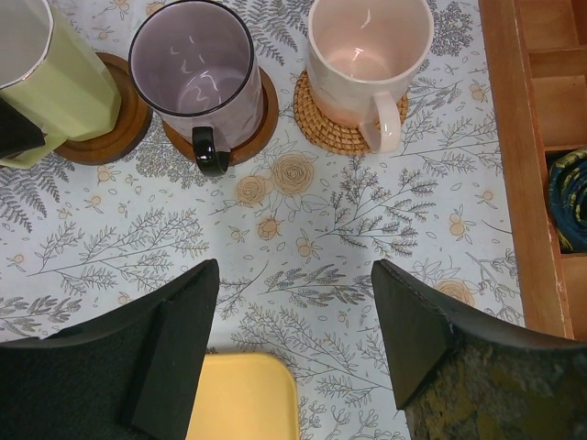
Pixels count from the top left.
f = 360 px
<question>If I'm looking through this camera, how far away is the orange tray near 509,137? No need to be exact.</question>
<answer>32 centimetres</answer>
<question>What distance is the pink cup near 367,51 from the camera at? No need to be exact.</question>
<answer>32 centimetres</answer>
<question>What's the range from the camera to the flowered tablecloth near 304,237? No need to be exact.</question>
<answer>32 centimetres</answer>
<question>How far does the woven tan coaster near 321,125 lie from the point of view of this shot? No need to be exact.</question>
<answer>33 centimetres</answer>
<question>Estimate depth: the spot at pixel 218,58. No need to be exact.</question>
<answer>30 centimetres</answer>
